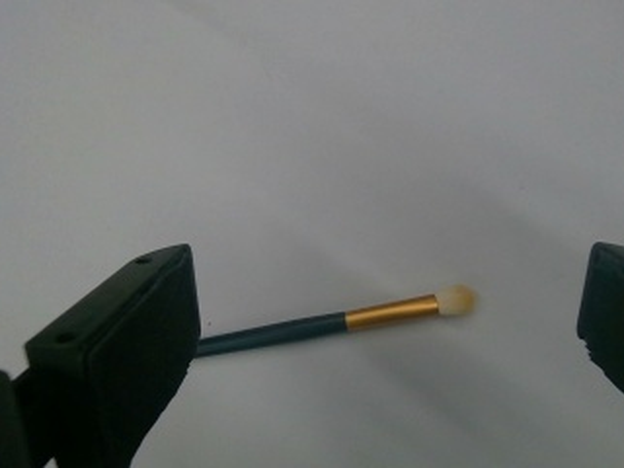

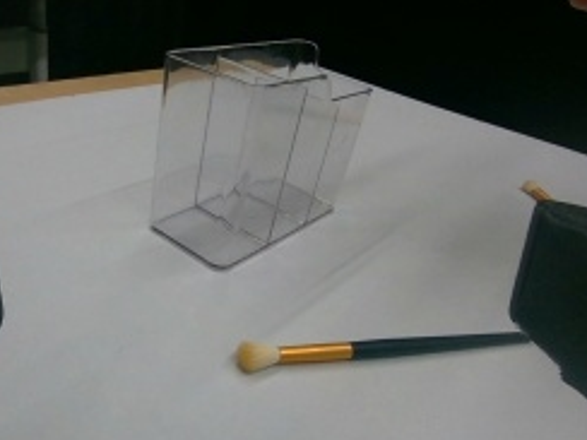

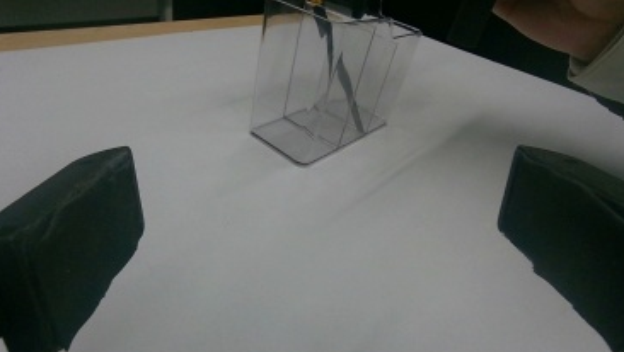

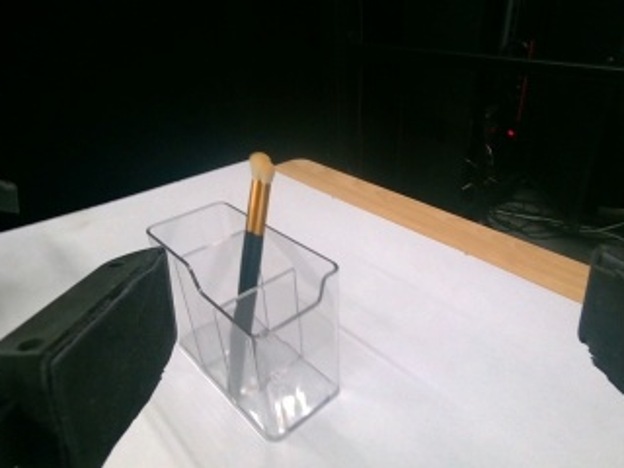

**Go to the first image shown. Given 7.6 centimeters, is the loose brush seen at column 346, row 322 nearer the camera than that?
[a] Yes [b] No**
b

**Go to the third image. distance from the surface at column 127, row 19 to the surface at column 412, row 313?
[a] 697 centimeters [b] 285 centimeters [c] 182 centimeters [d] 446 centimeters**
c

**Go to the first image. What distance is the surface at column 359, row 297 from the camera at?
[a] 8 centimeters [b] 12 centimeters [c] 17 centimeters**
c

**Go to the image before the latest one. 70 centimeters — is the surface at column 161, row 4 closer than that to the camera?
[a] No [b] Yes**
a

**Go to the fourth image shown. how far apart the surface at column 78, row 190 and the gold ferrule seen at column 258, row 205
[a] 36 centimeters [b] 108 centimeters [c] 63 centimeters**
b

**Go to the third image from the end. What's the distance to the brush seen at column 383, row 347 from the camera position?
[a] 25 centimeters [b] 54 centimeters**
a

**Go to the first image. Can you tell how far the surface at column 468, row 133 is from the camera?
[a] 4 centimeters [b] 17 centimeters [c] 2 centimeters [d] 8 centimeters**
b

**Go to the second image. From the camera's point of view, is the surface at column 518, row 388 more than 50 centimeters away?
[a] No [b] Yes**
a

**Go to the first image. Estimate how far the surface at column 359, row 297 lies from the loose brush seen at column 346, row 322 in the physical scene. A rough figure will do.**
1 centimeter

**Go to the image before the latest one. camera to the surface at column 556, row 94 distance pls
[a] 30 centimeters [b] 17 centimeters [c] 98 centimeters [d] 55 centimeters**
d

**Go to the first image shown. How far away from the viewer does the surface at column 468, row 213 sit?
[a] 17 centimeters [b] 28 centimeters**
a

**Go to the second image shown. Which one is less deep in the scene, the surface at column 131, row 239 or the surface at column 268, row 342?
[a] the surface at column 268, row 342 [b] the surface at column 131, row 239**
a

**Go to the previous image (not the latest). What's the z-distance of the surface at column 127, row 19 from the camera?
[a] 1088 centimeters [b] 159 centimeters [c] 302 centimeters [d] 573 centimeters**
b

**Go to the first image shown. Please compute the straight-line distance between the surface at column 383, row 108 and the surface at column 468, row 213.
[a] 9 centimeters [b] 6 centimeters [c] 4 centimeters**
b

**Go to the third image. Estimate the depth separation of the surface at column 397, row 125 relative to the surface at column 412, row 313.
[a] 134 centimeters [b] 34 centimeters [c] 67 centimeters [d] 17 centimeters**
d

